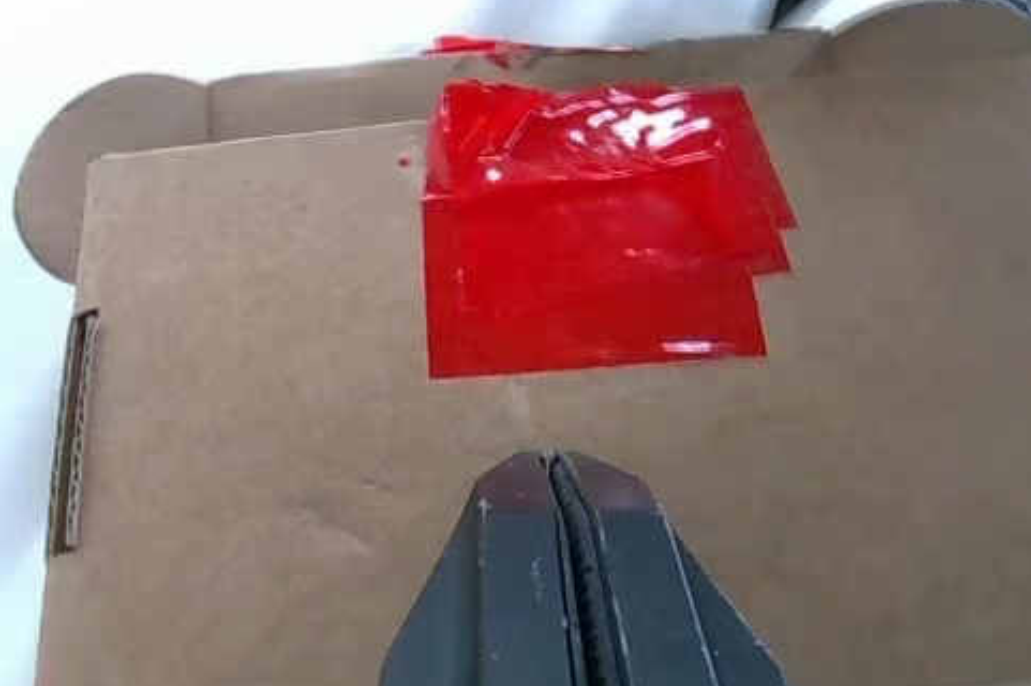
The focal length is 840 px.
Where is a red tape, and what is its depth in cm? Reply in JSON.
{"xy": [590, 228], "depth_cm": 12.0}
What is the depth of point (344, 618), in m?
0.100
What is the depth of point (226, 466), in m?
0.109
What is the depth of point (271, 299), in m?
0.118
